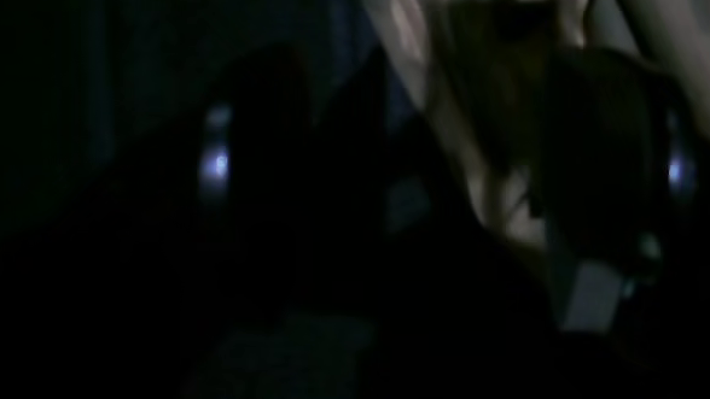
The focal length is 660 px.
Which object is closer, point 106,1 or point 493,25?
point 493,25

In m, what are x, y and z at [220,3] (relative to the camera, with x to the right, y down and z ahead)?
(-0.047, -0.070, 0.233)

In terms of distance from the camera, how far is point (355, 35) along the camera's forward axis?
20.7 cm

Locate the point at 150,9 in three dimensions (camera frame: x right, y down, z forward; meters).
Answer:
(-0.074, -0.071, 0.247)

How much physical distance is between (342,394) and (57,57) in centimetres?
17.0

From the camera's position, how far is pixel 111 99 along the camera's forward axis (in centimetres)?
25.5

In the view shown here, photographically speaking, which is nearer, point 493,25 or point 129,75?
point 493,25

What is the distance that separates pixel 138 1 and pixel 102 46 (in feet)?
0.07

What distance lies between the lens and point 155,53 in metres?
0.25

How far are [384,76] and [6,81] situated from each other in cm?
16.7

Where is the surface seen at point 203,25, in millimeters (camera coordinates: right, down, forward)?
(-53, -62, 237)

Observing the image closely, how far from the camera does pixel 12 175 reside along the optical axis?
0.28 meters

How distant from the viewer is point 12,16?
0.28 m

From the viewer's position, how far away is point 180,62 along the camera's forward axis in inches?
9.51

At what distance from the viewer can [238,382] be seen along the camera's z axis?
23.0cm

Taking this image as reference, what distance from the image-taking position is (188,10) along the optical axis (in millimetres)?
240

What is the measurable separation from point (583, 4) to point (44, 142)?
0.21 m

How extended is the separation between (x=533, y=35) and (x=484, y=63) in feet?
0.05

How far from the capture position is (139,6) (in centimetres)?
25.0

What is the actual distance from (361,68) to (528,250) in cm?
7.7
